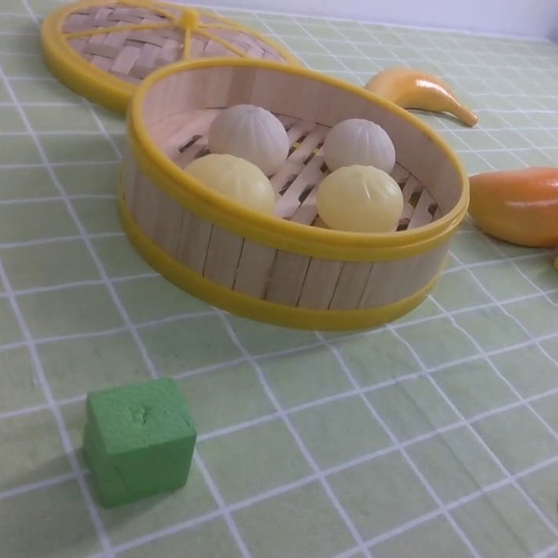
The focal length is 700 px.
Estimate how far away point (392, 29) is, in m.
0.911
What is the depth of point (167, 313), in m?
0.380
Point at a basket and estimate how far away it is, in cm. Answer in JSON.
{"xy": [301, 276], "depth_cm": 38.3}
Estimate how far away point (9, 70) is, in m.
0.526
